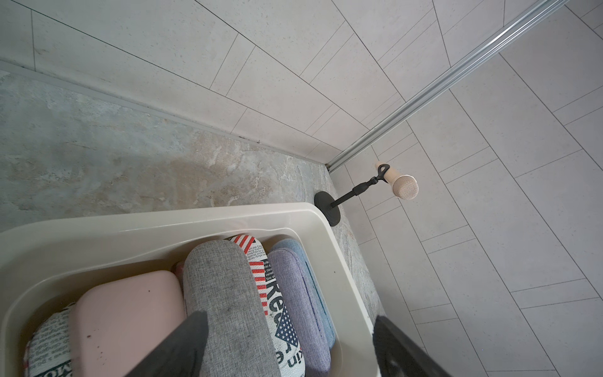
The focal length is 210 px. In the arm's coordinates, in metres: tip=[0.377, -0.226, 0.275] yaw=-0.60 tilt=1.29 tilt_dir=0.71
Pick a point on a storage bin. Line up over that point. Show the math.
Storage bin: at (59, 257)
Going straight down, the gripper lands at: (143, 364)
Gap right in the picture ≈ -0.098 m
Gap up in the picture ≈ 0.035 m
Picture right, in the arm's axes = (cos(yaw), sin(yaw)) = (cos(-0.60), sin(-0.60)) = (0.825, -0.565)
Picture up, in the arm's axes = (-sin(yaw), cos(yaw)) = (0.565, 0.825)
Move = gap right × picture right + gap up × picture up = -0.098 × (0.825, -0.565) + 0.035 × (0.565, 0.825) = (-0.061, 0.084) m
New position = tip + move = (0.377, -0.226) + (-0.061, 0.084) = (0.316, -0.142) m
Distance to move = √((-0.061)² + 0.084²) = 0.104 m
Lined up already (within 0.02 m)? 0.104 ≥ 0.02, so no
